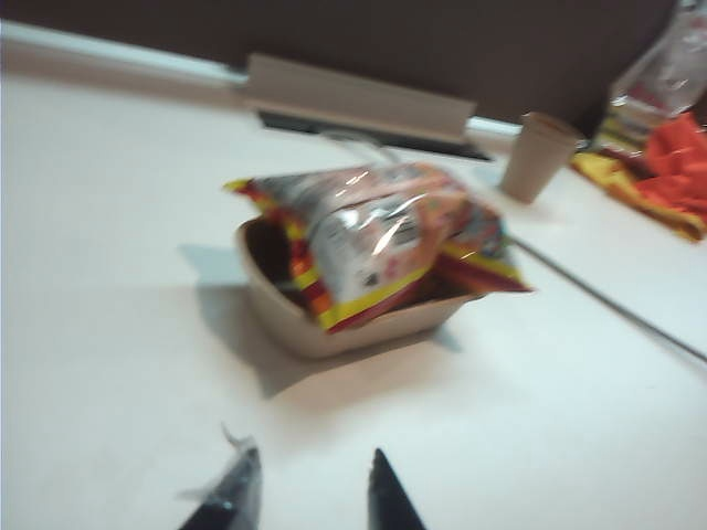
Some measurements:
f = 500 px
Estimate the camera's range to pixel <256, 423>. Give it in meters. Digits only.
0.270

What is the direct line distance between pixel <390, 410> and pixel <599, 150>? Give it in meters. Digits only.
0.769

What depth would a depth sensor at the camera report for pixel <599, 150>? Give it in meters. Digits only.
0.894

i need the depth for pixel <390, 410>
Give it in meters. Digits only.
0.308

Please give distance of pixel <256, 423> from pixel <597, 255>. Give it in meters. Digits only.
0.492

